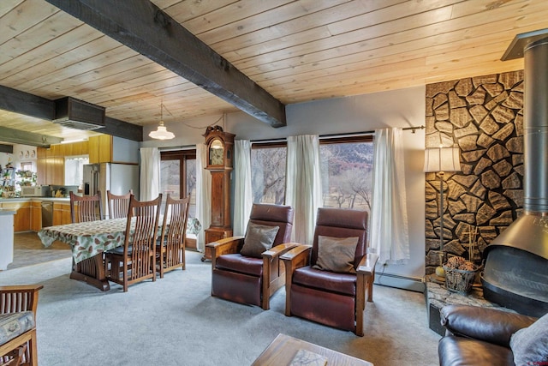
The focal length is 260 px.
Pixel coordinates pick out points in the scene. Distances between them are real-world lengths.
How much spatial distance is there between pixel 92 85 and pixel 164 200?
2409 millimetres

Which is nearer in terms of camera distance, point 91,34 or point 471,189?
point 91,34

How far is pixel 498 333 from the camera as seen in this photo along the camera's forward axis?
4.49 ft

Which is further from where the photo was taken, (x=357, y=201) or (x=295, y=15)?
(x=357, y=201)

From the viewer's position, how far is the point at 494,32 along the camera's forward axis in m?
1.97

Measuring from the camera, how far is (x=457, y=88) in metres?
2.95

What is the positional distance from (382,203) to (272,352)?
2.40 m

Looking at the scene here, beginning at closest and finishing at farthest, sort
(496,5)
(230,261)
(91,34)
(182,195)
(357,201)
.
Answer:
1. (496,5)
2. (91,34)
3. (230,261)
4. (357,201)
5. (182,195)

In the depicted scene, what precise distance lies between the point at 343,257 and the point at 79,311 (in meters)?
2.61

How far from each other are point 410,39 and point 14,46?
325cm

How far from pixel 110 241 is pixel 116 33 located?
2.19 meters

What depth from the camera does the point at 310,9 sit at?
1702mm

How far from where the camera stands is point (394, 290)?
3164 millimetres

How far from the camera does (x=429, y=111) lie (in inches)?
121

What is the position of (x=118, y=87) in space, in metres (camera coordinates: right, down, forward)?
(-1.88, -1.16, 3.17)

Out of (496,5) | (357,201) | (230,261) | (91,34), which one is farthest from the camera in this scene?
(357,201)

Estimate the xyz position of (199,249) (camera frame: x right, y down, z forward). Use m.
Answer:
(-1.33, 1.19, 4.66)

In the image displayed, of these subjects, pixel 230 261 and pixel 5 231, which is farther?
pixel 5 231

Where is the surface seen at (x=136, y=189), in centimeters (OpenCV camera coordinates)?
(-284, 12, 541)

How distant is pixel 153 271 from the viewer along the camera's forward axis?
131 inches

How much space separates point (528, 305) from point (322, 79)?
265 cm

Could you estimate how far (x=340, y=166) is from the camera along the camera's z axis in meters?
3.64

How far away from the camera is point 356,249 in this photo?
2.63 meters
